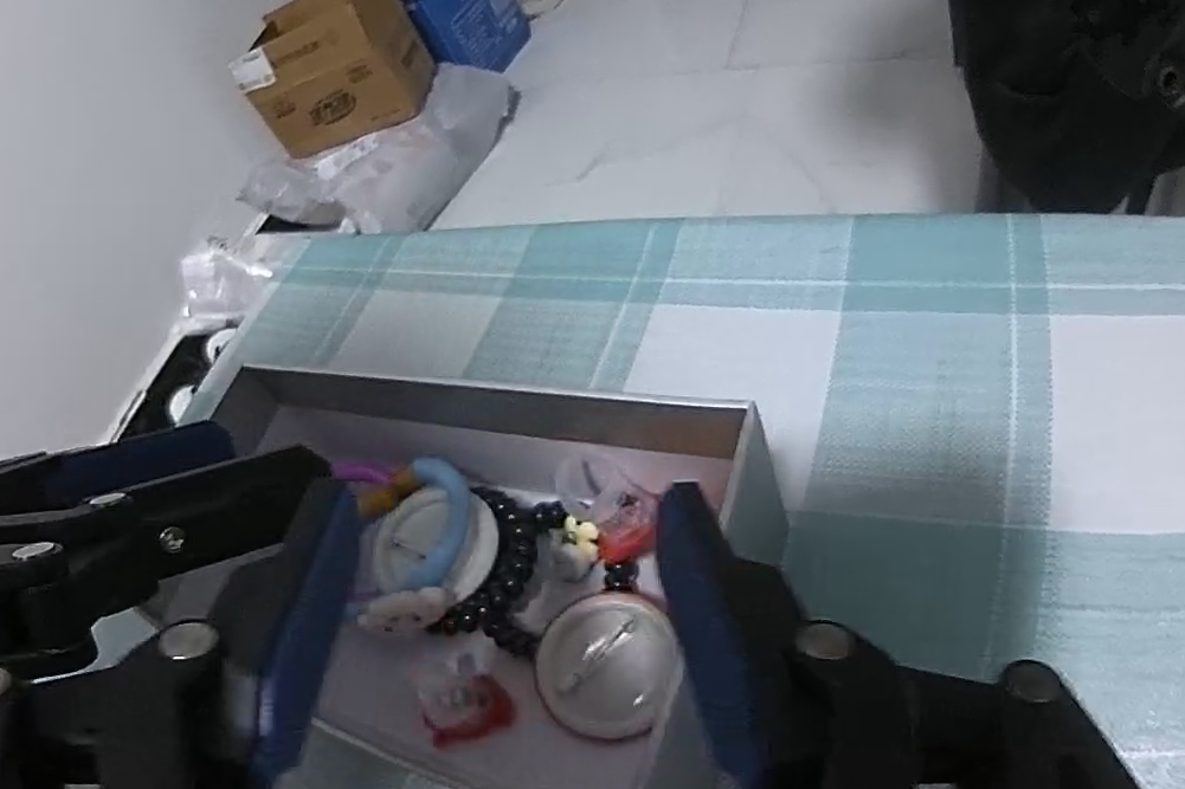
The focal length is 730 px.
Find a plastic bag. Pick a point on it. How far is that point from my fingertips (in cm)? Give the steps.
Where the fingertips would meet: at (515, 509), depth ≈ 12.9 cm
Plastic bag: at (395, 178), depth ≈ 106.9 cm
Forward = object depth − fingertip depth = 106.9 − 12.9 = 94.0 cm
Right of the fingertips ≈ -17.0 cm
Down from the fingertips ≈ -23.0 cm
Distance = √(forward² + right² + down²) = √(94.0² + (-17.0)² + (-23.0)²) = 98.3 cm
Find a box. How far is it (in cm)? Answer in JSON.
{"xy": [336, 65], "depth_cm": 106.8}
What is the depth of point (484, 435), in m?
0.212
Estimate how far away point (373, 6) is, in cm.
105.6
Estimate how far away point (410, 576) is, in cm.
19.7
